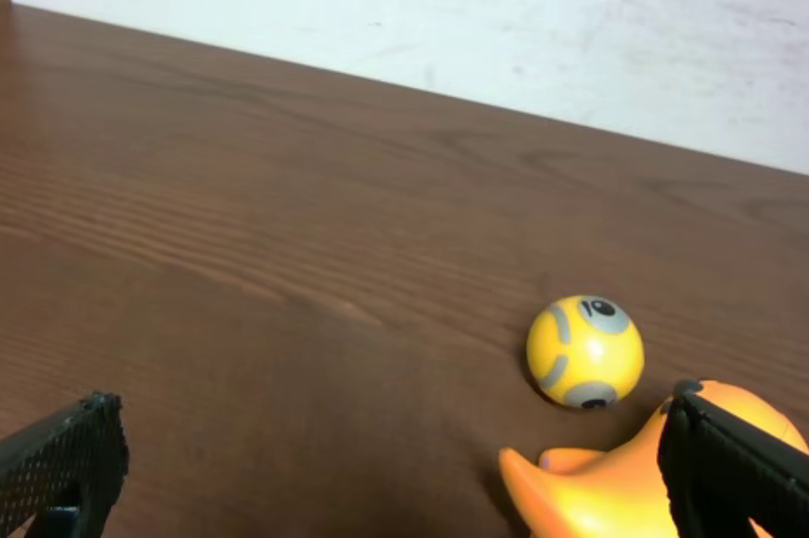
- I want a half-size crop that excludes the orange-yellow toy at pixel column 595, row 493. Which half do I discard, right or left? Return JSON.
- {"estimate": "right"}
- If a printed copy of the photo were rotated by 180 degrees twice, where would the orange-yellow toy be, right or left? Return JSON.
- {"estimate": "right"}
